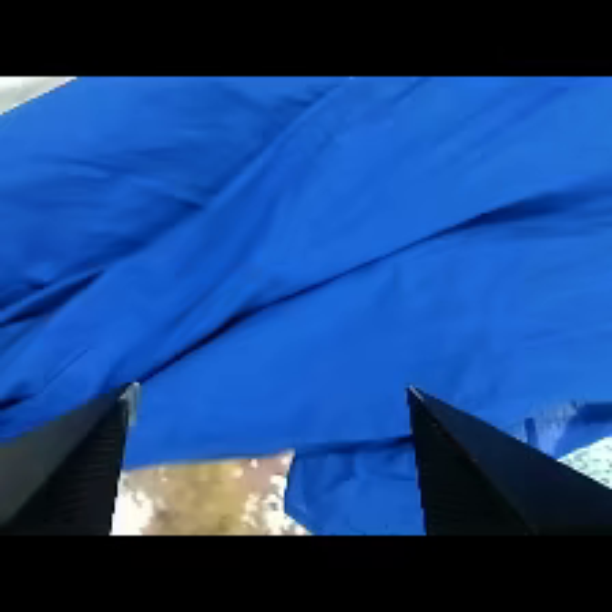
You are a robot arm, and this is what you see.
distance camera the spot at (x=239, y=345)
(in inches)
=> Approximately 16.4 in
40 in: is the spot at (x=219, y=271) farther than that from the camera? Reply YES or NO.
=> NO
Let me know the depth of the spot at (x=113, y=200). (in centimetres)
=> Approximately 43.5 cm
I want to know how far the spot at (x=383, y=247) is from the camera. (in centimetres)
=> Approximately 40.8 cm
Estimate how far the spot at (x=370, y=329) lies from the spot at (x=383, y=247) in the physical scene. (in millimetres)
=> Approximately 55 mm
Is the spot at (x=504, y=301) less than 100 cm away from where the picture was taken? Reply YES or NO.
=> YES
